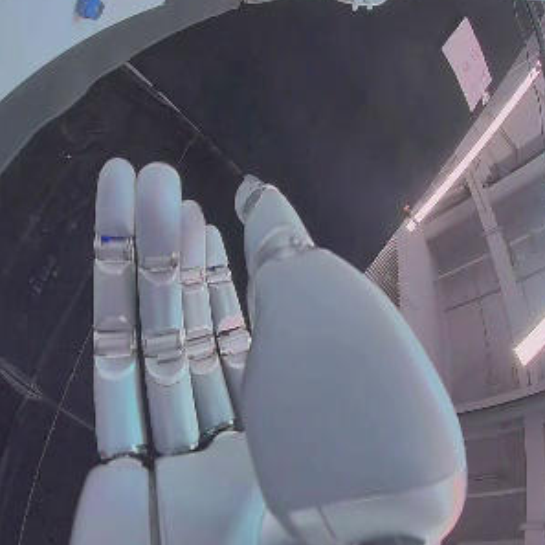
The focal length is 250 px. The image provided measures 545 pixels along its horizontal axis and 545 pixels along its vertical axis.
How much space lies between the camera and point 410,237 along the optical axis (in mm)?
2345

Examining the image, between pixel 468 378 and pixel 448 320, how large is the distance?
621 mm

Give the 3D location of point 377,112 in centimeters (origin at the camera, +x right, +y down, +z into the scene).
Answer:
(38.9, -48.6, 81.2)

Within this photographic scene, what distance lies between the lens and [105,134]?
637 millimetres

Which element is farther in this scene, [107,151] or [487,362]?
[487,362]

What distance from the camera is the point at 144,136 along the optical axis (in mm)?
728

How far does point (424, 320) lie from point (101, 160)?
2599 millimetres

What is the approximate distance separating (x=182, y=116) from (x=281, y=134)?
14.00 inches

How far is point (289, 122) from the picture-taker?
0.813m

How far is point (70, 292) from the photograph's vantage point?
531 millimetres

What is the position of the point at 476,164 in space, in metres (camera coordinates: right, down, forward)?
(2.453, -1.076, 2.278)

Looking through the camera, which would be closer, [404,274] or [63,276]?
[63,276]

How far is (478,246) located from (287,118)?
2771mm

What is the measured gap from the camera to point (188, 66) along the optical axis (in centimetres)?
69.5

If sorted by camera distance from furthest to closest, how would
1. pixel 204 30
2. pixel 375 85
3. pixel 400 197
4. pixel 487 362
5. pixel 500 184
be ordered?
1. pixel 500 184
2. pixel 487 362
3. pixel 400 197
4. pixel 375 85
5. pixel 204 30

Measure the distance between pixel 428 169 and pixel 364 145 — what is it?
1.125ft

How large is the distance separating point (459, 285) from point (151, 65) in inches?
127.08

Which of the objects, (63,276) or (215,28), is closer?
(63,276)

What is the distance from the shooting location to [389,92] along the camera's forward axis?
77.6 centimetres

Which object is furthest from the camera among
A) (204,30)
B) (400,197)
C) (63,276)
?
(400,197)

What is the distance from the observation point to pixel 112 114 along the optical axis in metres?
0.657

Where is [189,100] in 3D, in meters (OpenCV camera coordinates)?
(-0.286, -0.474, 0.750)

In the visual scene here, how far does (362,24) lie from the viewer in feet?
2.156
